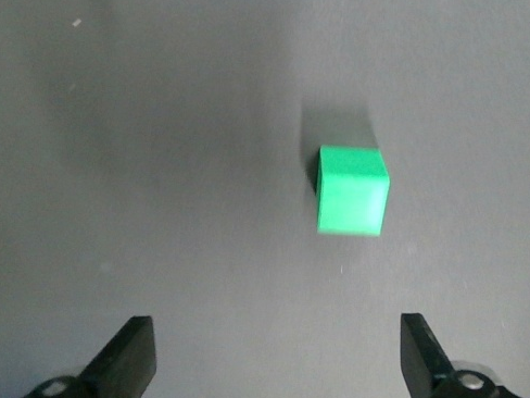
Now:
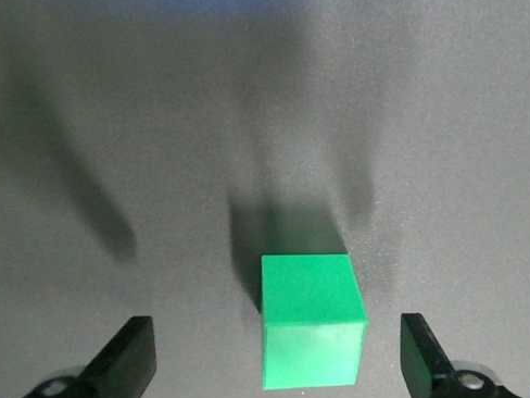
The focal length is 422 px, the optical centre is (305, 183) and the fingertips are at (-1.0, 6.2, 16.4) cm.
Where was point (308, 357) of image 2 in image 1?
[350, 205]
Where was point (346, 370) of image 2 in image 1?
[375, 219]
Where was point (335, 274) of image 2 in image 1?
[369, 156]
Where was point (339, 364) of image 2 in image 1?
[370, 213]
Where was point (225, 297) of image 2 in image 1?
[292, 177]
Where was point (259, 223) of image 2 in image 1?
[318, 122]
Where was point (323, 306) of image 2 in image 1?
[361, 168]
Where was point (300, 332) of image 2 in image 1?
[345, 182]
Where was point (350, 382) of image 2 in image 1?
[376, 231]
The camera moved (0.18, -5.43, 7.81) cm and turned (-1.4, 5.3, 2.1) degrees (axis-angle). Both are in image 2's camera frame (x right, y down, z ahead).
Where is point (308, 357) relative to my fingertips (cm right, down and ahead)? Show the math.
In image 1: (350, 205)
Lens distortion: small
Without the rotation = (350, 205) rotated by (1.4, -5.3, -2.1) degrees = (311, 194)
Shift in y = 194 - 357 = -163 px
Pixels from centre = 194 - 183 = 11 px
Depth = (focal length × move down - pixels from centre × move ahead) / shift = (422 × (-5.43) - 11 × 7.81) / (-163) = (-2291.46 - 85.91) / (-163) = -2377.37 / (-163) = 14.6 cm
Right of the camera = (x - centre x) × depth / focal length = (308 - 305) × 14.6 / 422 = 0.1 cm
Down from the camera = (y - centre y) × depth / focal length = (357 - 183) × 14.6 / 422 = 6.0 cm
Offset = (right, down, depth) - fingertips = (0.1, 6.0, 14.6) - (-1.0, 6.2, 16.4) = (1.1, -0.2, -1.8) cm
Between the fingers? yes
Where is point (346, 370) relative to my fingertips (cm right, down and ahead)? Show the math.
In image 1: (375, 219)
Lens distortion: small
Without the rotation = (375, 219) rotated by (1.4, -5.3, -2.1) degrees = (336, 206)
Shift in y = 206 - 370 = -164 px
Pixels from centre = 206 - 183 = 23 px
Depth = (focal length × move down - pixels from centre × move ahead) / shift = (422 × (-5.43) - 23 × 7.81) / (-164) = (-2291.46 - 179.63) / (-164) = -2471.09 / (-164) = 15.1 cm
Right of the camera = (x - centre x) × depth / focal length = (346 - 305) × 15.1 / 422 = 1.5 cm
Down from the camera = (y - centre y) × depth / focal length = (370 - 183) × 15.1 / 422 = 6.7 cm
Offset = (right, down, depth) - fingertips = (1.5, 6.7, 15.1) - (-1.0, 6.2, 16.4) = (2.5, 0.5, -1.3) cm
Between the fingers? maybe
